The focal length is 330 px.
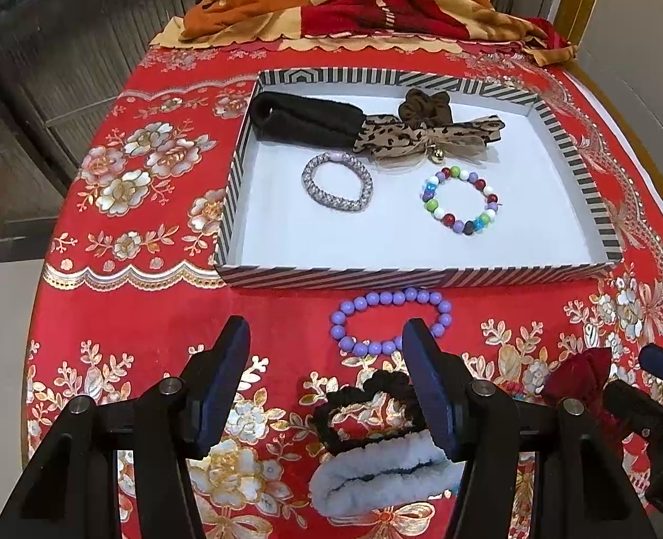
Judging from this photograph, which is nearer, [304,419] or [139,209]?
[304,419]

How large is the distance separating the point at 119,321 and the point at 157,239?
0.250 feet

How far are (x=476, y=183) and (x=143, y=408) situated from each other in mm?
290

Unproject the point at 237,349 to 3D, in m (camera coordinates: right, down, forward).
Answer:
(-0.032, 0.027, 0.105)

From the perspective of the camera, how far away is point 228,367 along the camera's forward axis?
0.093 m

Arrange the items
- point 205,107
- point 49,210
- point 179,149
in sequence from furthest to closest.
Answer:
point 49,210 > point 205,107 > point 179,149

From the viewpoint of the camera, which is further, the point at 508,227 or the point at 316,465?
the point at 508,227

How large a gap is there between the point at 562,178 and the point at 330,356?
0.302 meters

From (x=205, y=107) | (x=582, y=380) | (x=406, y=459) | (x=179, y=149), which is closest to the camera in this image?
(x=406, y=459)

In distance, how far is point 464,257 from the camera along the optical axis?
239 millimetres

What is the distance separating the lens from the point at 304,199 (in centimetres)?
25.9

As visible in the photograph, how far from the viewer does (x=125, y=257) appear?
0.238 m

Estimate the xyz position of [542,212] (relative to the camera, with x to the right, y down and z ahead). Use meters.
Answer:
(0.203, -0.051, 0.260)

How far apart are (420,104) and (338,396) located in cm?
26.4

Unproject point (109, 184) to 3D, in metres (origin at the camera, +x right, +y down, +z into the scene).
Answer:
(-0.230, -0.084, 0.271)

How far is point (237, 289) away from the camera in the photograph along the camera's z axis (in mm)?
229

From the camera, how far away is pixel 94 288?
0.224m

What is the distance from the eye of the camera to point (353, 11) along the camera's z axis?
1.251ft

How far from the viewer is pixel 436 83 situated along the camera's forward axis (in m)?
0.300

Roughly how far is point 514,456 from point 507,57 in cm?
58.5

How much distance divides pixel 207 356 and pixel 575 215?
1.117ft

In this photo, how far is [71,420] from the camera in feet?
0.184

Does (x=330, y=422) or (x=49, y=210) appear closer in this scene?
(x=330, y=422)
